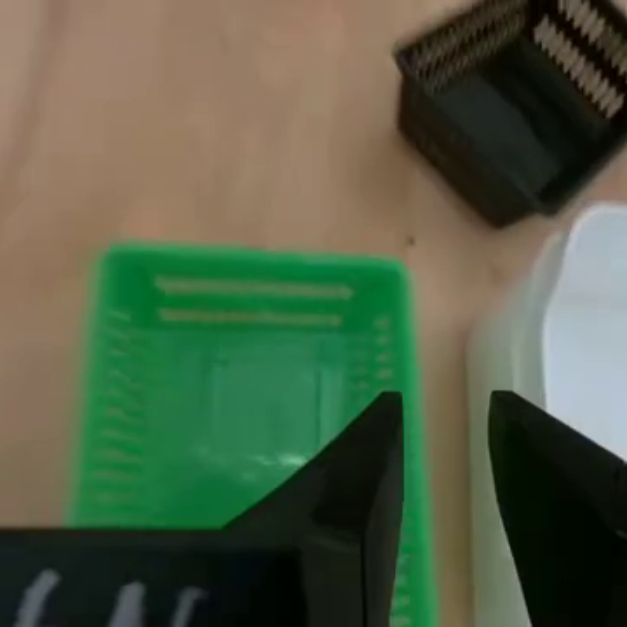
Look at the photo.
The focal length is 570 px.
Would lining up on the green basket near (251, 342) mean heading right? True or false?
False.
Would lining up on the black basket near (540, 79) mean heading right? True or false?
True.
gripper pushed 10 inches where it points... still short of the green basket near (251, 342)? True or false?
False.
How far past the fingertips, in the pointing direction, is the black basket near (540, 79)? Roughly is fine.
11 inches.
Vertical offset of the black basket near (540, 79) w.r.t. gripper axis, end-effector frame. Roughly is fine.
3 inches up.
